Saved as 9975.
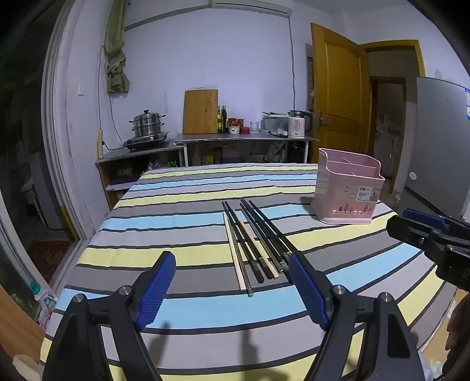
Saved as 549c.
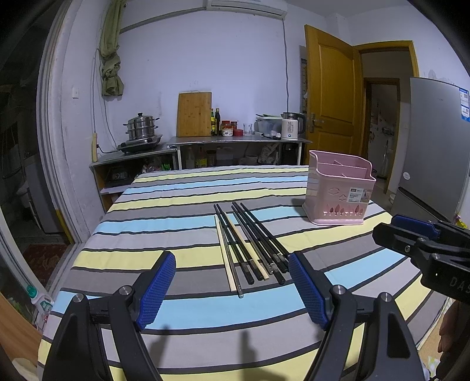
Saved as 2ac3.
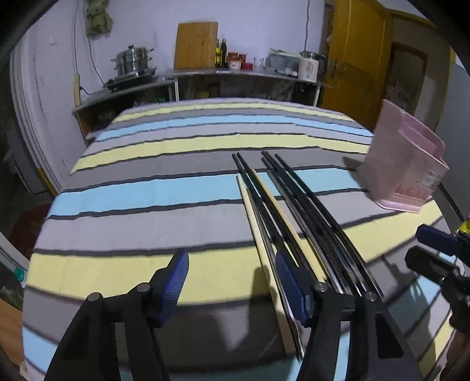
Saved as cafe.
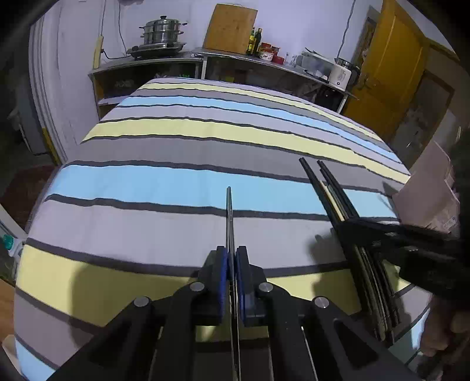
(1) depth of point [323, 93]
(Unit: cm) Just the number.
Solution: 121
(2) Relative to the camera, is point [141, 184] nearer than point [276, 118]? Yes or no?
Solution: yes
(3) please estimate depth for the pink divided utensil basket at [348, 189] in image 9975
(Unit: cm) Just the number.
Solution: 31
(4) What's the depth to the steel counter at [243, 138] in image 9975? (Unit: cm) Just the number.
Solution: 130
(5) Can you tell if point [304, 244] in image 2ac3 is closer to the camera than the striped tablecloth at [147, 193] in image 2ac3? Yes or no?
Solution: yes
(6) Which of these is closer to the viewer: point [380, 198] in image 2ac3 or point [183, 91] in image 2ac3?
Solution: point [380, 198] in image 2ac3
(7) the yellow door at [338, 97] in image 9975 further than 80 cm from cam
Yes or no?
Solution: yes
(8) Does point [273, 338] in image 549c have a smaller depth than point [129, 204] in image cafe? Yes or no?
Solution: no
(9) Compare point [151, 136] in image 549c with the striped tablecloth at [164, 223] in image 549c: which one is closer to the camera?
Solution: striped tablecloth at [164, 223] in image 549c
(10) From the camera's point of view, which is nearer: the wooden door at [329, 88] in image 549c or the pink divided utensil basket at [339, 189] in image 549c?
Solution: pink divided utensil basket
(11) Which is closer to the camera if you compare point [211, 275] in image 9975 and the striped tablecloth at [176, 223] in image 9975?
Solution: point [211, 275] in image 9975
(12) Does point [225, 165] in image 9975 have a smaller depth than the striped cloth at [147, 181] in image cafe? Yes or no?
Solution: no
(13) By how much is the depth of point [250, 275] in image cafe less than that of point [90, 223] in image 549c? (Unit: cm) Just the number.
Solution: 101
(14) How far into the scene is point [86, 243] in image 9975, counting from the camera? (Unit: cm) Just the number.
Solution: 102
